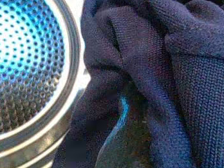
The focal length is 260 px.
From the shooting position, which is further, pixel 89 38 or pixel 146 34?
pixel 89 38

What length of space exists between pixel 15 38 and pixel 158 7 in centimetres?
49.2

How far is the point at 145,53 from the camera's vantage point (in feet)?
0.237

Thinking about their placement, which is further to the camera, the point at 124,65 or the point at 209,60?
the point at 124,65

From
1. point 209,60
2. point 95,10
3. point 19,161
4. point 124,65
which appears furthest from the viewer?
point 19,161

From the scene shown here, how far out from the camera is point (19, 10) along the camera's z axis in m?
0.511

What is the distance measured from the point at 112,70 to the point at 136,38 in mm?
18

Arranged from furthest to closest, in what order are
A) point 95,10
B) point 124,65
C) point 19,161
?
point 19,161
point 95,10
point 124,65

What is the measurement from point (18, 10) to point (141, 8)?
1.576 feet

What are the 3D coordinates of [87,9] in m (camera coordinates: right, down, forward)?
(-0.010, -0.031, 0.111)

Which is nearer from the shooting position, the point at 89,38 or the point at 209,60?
the point at 209,60

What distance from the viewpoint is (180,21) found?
64 mm

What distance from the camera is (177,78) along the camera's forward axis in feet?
0.204

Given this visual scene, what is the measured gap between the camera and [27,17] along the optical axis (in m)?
0.518

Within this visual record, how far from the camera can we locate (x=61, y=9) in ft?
1.730

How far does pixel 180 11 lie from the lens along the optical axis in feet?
0.220

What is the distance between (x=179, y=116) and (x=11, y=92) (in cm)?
50.5

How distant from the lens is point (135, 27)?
0.081 metres

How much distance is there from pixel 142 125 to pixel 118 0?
0.051m

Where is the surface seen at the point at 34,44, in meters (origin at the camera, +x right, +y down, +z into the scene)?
(-0.148, -0.078, 0.530)

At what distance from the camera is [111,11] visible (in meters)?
0.091

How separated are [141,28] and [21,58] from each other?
48.5cm

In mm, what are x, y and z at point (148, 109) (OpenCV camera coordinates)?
(9, 6, 66)
